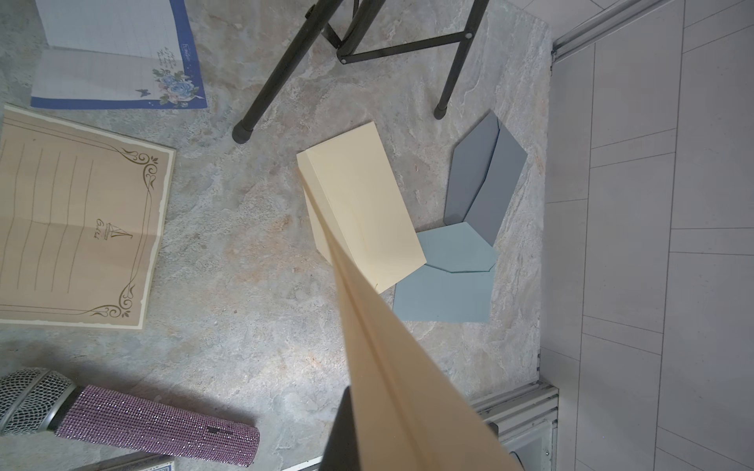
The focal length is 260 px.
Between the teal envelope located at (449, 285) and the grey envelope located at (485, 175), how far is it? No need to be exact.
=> Roughly 8 in in a straight line.
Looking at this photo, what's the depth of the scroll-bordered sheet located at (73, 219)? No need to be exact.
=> 10 in or so.
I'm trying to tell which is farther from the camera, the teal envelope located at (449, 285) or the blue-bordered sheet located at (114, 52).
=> The teal envelope is more distant.
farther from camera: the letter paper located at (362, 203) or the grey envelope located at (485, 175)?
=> The grey envelope is further away.
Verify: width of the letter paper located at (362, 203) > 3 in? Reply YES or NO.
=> YES
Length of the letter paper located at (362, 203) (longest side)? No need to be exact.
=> I'd guess 9 in.
